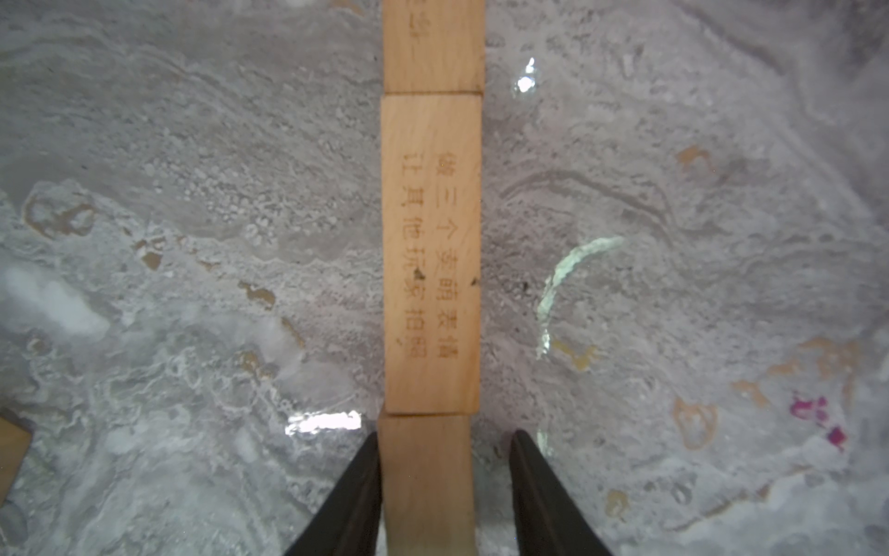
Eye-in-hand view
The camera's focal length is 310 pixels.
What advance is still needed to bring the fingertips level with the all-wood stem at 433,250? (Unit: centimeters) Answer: 1.0 cm.
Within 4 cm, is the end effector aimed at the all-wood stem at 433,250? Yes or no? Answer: No.
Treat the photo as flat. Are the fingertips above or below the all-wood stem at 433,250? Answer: Below.
